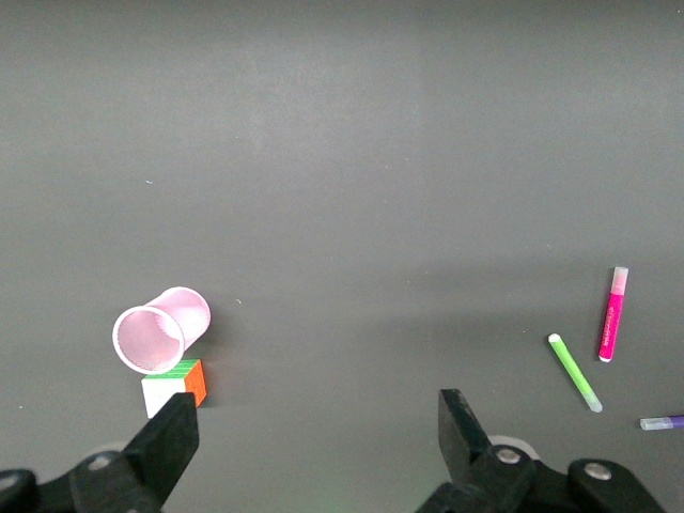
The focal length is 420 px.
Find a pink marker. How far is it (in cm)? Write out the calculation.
Pixel: (613, 310)
Edge pixels: (604, 361), (621, 267)
Apparent size = √((621 - 604)² + (361 - 267)²) = 96 px
Actual size ≈ 13.1 cm
Depth = focal length × actual size / apparent size = 420 × 13.1 / 96 = 57.3 cm
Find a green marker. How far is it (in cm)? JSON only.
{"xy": [557, 342], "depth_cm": 55.8}
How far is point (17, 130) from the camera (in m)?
0.56
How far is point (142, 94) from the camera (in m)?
0.53
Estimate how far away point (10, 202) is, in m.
0.58
